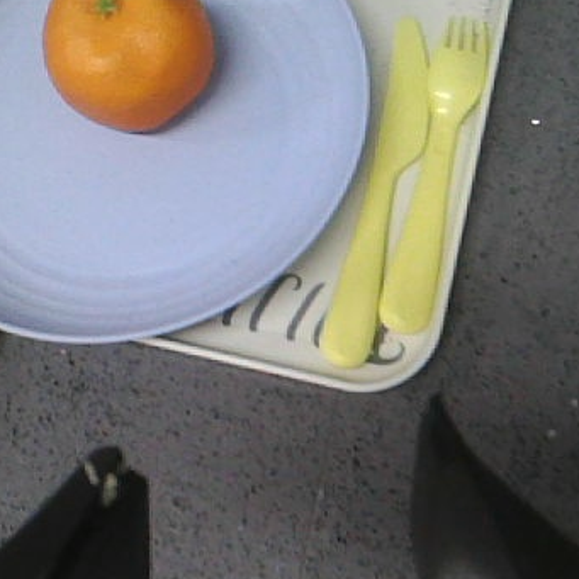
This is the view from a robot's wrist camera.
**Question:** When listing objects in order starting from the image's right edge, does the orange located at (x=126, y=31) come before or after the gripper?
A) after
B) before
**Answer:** A) after

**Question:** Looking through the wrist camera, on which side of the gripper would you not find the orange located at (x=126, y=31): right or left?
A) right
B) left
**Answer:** A) right

